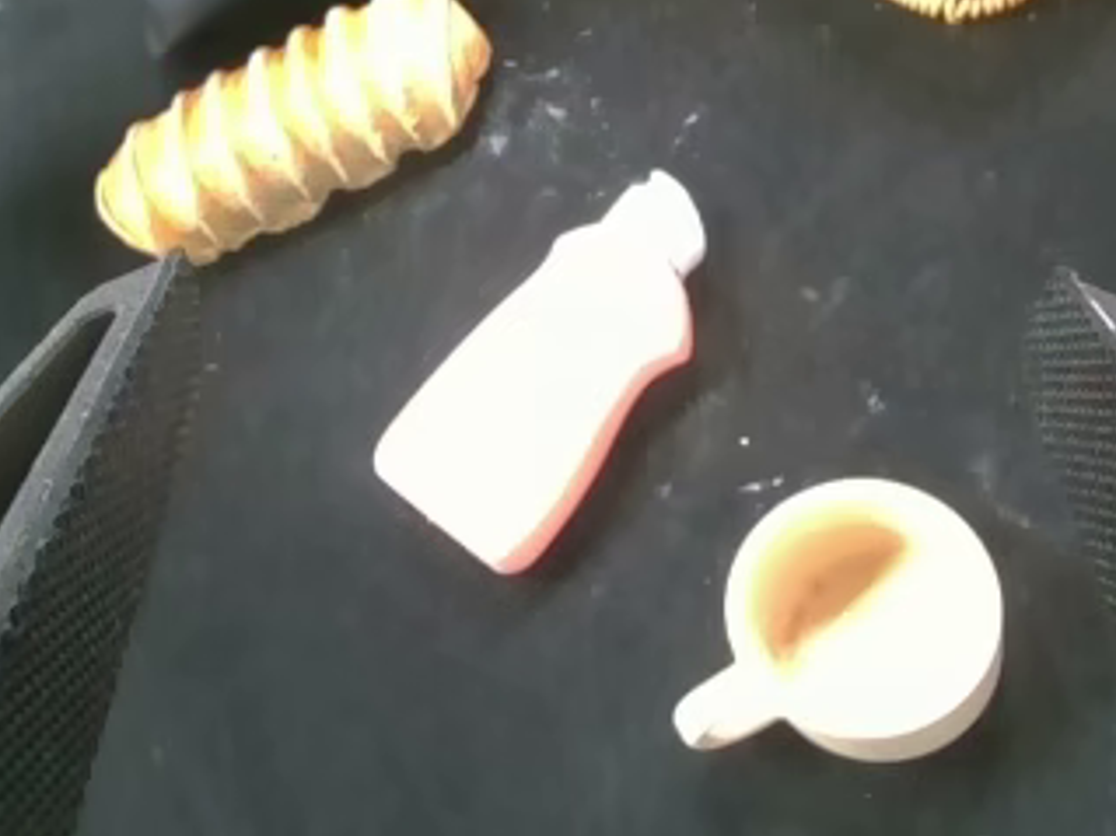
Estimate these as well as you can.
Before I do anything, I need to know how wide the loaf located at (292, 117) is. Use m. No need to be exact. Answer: 0.05 m
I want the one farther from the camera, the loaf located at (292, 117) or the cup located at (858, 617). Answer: The loaf
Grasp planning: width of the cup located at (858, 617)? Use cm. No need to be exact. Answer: 6 cm
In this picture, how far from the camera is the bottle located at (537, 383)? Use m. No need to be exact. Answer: 0.30 m
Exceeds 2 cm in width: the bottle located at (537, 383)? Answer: Yep
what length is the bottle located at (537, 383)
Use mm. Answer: 111 mm
